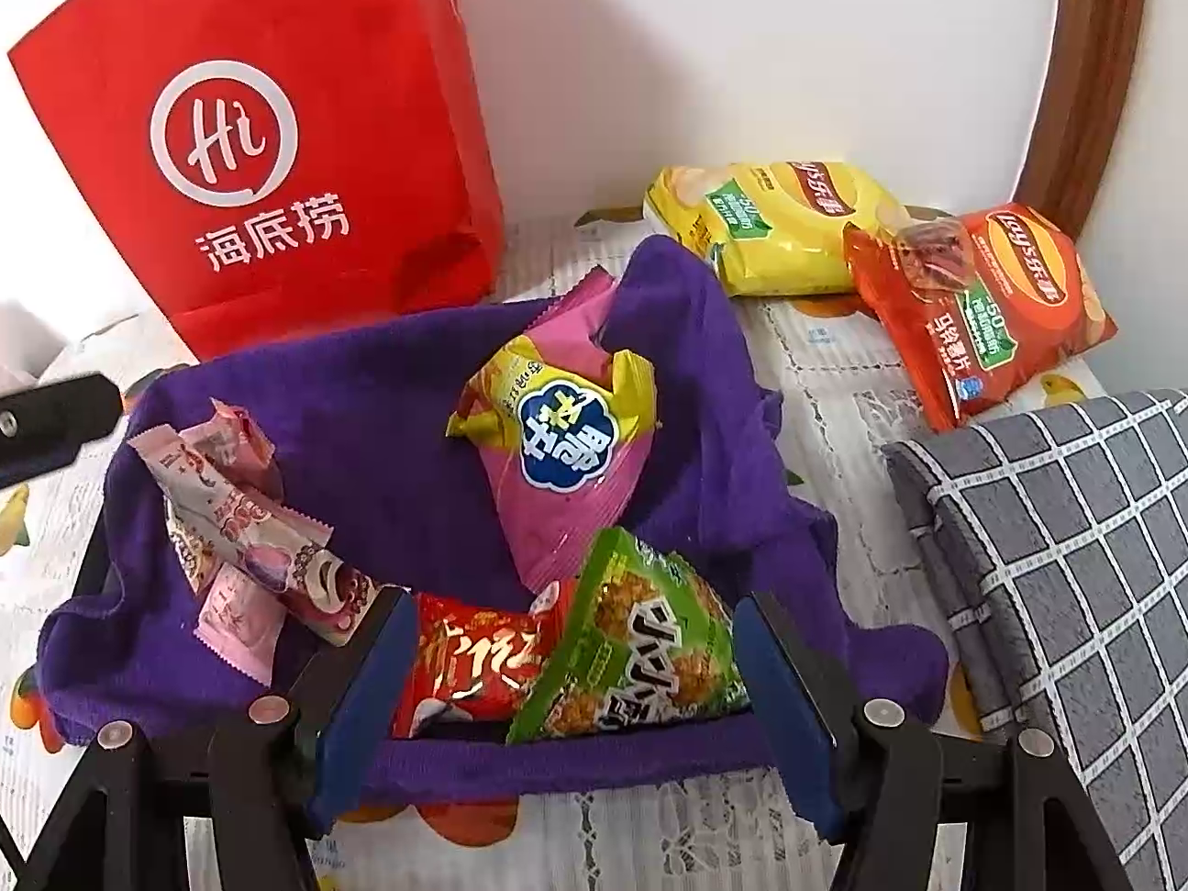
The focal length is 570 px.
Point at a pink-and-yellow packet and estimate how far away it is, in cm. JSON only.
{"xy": [556, 452], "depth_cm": 19.5}
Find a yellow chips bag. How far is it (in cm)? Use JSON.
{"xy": [767, 214], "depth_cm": 28.2}
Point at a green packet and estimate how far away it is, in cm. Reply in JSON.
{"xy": [629, 645], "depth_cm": 14.8}
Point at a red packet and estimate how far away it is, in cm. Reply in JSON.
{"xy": [473, 663], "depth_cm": 17.4}
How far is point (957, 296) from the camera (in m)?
0.227
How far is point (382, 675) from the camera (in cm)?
8.9
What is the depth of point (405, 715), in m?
0.177
